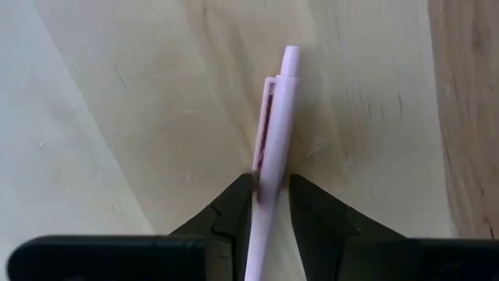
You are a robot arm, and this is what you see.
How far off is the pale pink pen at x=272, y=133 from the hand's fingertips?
2.6 centimeters in a straight line.
